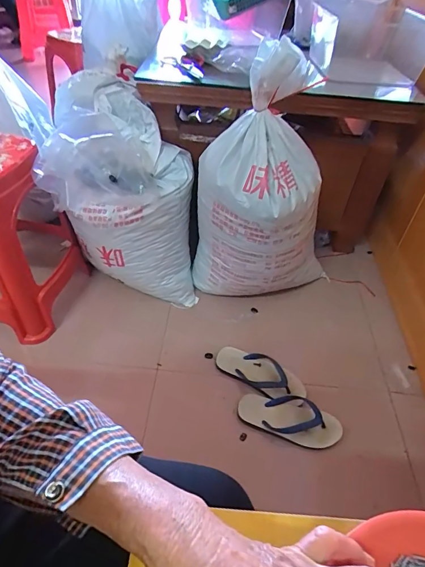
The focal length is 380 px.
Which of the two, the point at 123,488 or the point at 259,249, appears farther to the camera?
the point at 259,249

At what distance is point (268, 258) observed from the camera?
3.150ft

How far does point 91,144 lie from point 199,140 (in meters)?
0.293

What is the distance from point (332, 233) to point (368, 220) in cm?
11.7

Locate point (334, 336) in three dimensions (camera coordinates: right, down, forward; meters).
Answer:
(0.349, 0.151, 1.079)

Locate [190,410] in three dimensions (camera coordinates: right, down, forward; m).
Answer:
(-0.053, 0.310, 0.920)

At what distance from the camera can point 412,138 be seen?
103.7cm

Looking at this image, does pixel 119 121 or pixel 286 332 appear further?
pixel 286 332

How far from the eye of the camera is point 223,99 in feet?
3.095

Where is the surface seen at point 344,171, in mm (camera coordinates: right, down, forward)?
(394, -334, 1129)

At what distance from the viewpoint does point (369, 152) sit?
3.566 ft

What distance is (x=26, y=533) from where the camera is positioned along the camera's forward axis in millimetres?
386

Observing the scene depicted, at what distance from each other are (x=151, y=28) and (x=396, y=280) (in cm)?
110.7

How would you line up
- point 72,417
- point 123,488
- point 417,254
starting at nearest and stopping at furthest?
1. point 123,488
2. point 72,417
3. point 417,254

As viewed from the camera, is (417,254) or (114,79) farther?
(417,254)

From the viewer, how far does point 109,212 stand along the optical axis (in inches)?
36.15

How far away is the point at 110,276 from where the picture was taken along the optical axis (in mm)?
1111

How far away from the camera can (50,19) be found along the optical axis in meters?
2.249

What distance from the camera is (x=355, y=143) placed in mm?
1099

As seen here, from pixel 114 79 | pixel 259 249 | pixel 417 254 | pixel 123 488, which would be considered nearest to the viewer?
pixel 123 488

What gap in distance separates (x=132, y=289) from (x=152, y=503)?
90.1 cm

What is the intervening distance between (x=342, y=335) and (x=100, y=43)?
44.69 inches

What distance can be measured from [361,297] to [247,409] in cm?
52.1
